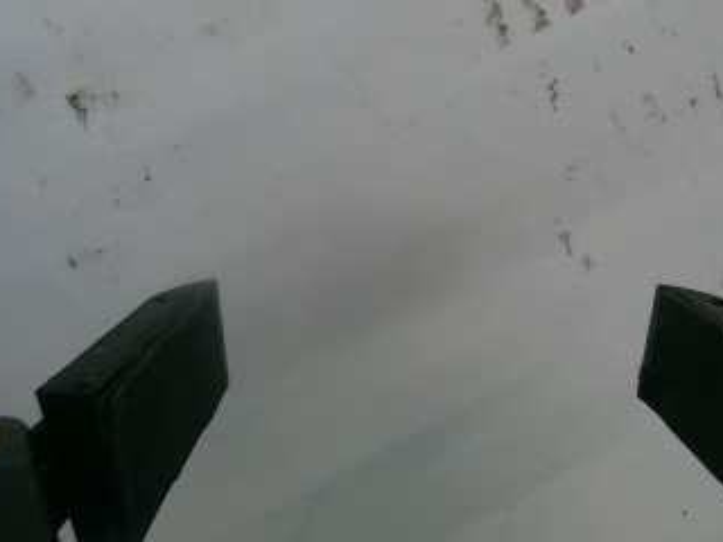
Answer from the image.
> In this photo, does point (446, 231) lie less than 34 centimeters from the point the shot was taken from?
yes
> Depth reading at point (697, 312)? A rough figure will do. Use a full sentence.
Point (697, 312) has a depth from the camera of 8 centimeters.
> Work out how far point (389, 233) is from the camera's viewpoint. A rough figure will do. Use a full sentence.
From the viewpoint of this photo, point (389, 233) is 14 centimeters away.
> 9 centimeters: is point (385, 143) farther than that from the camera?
yes
